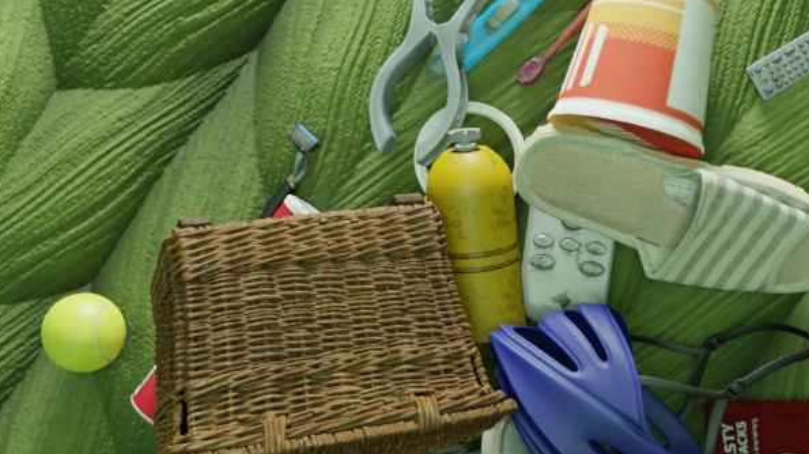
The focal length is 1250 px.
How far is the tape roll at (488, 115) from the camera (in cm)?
103.8
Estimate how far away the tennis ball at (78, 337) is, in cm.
103.3
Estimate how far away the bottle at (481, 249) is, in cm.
99.6
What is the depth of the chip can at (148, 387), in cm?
103.4
